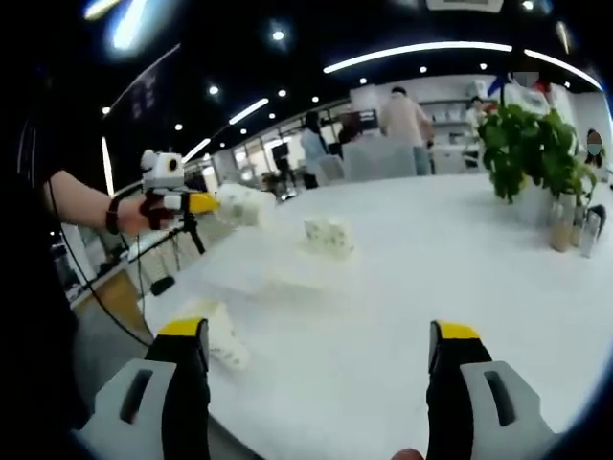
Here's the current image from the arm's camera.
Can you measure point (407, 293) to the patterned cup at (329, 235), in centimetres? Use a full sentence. The Euclidean distance from point (407, 293) to the patterned cup at (329, 235) measures 20.7 centimeters.
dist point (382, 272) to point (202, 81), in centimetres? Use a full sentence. The Euclidean distance from point (382, 272) to point (202, 81) measures 404.8 centimeters.
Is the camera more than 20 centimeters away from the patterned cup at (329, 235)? Yes
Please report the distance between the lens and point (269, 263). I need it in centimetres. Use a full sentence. In camera coordinates, point (269, 263) has a depth of 51.1 centimeters.
